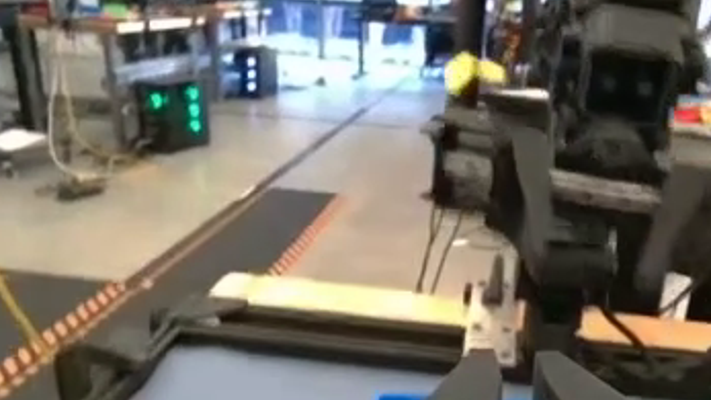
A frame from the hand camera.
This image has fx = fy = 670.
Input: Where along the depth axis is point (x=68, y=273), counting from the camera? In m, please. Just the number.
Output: 2.97
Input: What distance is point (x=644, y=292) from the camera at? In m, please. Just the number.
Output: 0.30
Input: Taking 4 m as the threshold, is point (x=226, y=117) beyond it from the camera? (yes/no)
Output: Yes
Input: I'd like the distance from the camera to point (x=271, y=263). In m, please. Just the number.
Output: 3.09
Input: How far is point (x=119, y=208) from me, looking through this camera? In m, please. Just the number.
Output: 3.81
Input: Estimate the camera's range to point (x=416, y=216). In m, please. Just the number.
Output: 3.78
